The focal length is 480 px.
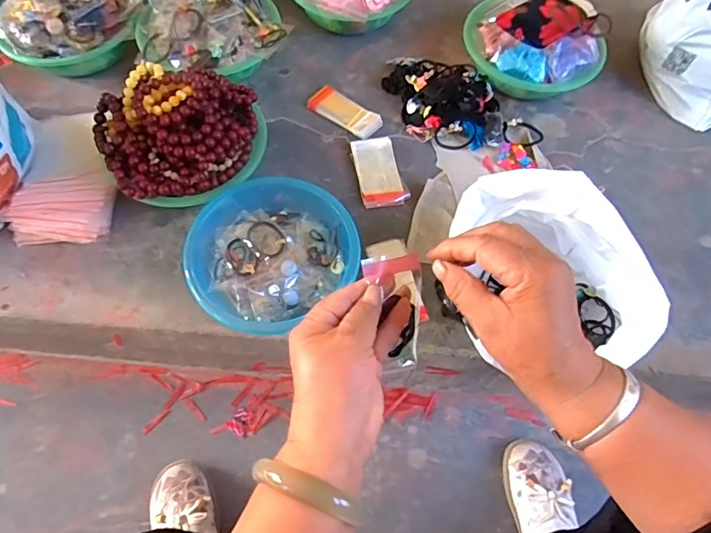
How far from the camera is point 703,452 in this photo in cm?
28.0

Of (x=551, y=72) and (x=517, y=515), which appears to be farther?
(x=551, y=72)

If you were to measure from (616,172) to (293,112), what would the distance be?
55.8 centimetres

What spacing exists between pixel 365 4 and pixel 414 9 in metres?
0.169

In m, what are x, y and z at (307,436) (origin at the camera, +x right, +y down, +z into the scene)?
(-0.028, 0.099, 0.280)

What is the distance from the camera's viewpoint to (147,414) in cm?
78.0

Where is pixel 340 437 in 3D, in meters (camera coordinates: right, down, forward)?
(-0.009, 0.099, 0.279)

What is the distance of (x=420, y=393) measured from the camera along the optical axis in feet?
2.640

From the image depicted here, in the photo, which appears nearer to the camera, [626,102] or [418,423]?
[418,423]

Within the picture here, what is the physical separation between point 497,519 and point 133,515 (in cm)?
54.7

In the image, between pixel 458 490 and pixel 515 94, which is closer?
pixel 458 490

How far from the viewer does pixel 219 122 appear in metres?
0.675

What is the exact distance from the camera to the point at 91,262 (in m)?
0.690

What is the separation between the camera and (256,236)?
2.146 ft

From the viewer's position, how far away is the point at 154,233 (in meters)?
0.714

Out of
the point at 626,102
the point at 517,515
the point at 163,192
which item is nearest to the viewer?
the point at 163,192

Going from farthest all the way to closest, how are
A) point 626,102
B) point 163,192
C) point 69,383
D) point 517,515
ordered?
point 626,102 > point 69,383 > point 517,515 > point 163,192

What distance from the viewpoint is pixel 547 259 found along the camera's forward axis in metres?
0.294

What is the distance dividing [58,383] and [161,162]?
1.405 ft

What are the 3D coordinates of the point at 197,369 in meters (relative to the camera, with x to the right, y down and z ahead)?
(-0.270, 0.176, 0.813)

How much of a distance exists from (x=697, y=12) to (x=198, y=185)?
0.854m

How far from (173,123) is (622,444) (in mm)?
605

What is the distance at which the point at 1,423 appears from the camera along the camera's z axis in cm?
76.0
